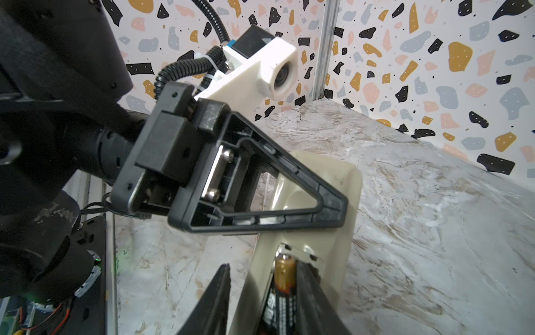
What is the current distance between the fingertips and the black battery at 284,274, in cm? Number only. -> 1.3
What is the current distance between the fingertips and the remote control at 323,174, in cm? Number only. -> 6.0
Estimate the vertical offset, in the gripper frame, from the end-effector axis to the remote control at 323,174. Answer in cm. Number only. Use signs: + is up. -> 3.4
